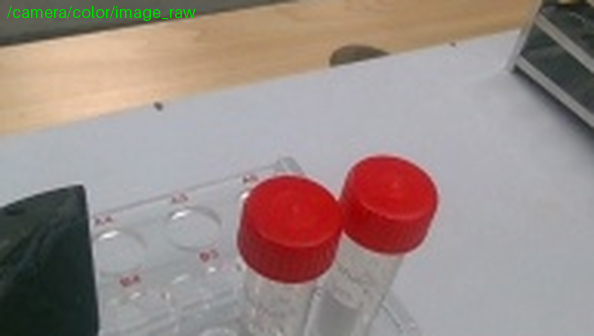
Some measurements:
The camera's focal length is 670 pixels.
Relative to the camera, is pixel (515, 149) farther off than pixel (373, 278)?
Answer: Yes.
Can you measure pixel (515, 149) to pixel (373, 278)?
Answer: 24cm.
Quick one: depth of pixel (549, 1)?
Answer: 39cm.
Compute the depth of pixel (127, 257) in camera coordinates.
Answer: 19cm.
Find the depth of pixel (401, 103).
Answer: 38cm.
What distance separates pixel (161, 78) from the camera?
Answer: 40cm.
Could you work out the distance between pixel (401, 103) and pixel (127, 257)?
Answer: 23cm.
